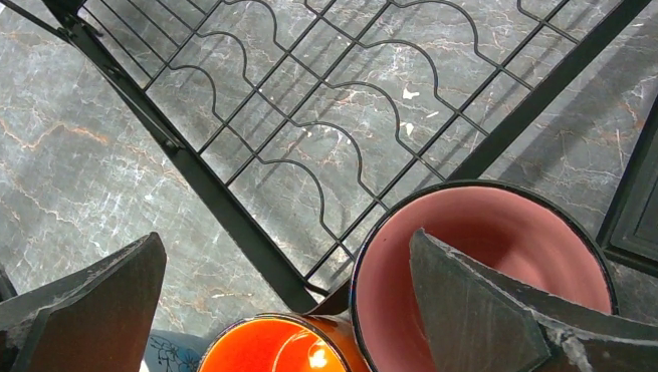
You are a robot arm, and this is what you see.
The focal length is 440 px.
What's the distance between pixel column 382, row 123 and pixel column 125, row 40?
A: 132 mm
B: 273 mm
B: 273 mm

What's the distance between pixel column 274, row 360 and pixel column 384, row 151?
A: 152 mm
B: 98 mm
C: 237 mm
A: 152 mm

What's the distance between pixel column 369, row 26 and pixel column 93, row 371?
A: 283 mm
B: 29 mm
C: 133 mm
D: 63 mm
A: 283 mm

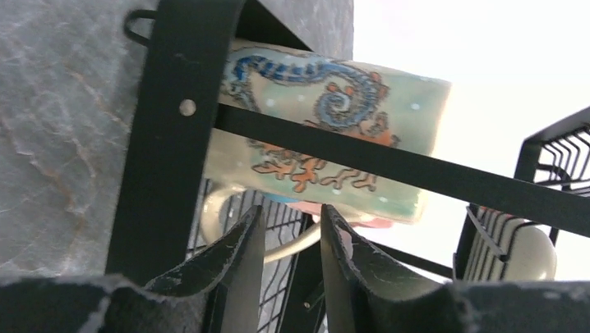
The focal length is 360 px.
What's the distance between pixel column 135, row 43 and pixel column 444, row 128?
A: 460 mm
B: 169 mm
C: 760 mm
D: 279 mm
B: 169 mm

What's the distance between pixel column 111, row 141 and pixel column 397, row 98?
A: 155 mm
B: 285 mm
A: 155 mm

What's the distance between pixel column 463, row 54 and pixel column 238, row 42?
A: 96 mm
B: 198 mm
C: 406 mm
C: 406 mm

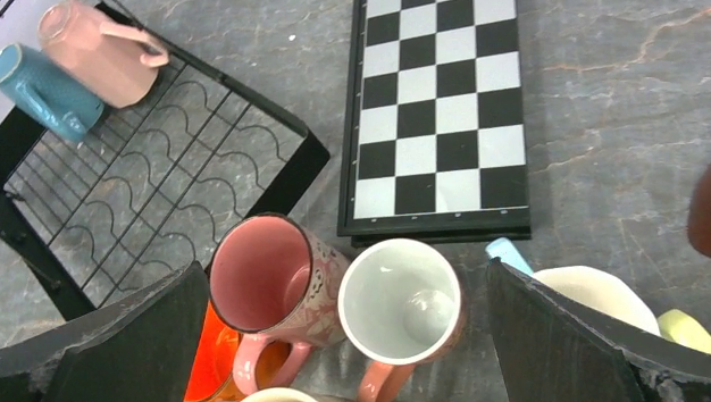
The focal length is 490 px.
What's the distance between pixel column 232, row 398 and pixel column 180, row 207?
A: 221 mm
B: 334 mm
A: 221 mm

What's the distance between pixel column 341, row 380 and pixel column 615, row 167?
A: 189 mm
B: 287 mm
B: 287 mm

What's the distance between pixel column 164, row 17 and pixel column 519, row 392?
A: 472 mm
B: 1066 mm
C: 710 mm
C: 710 mm

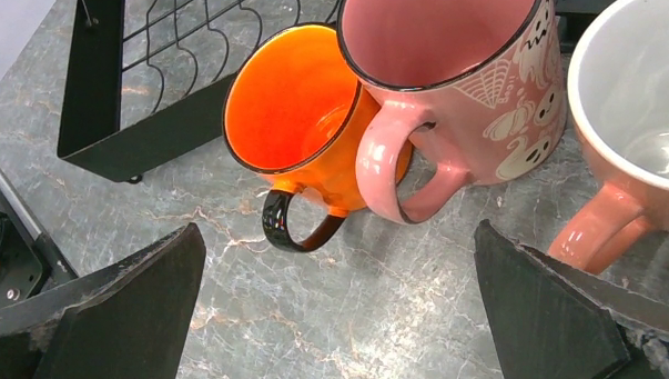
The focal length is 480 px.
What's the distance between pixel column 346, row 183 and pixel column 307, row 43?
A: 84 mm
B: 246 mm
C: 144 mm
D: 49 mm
A: 84 mm

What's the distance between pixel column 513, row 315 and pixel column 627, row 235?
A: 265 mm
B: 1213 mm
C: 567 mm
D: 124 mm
D: 124 mm

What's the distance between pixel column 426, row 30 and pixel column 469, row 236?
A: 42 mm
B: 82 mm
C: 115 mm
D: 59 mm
C: 115 mm

